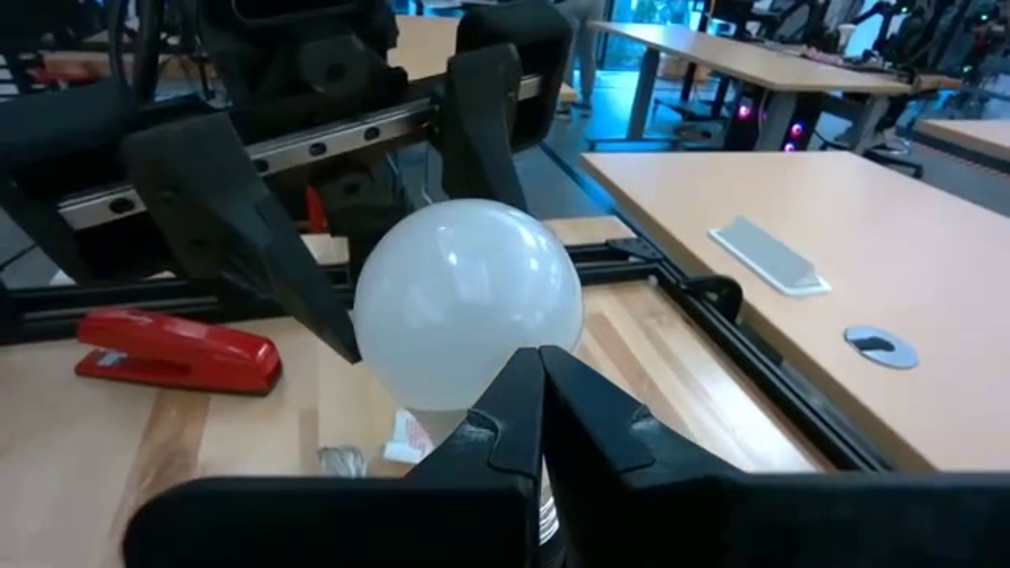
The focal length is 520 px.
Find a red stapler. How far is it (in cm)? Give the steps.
Pixel: (160, 349)
Edges: (78, 338), (279, 367)
Apparent size = sqrt((279 - 78)^2 + (367 - 338)^2) = 203 px
True size: about 17.2 cm
Depth = focal length * true size / apparent size = 520 * 17.2 / 203 = 44.1 cm
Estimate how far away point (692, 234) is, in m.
0.804
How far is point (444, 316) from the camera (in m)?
0.125
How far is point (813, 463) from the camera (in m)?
0.452
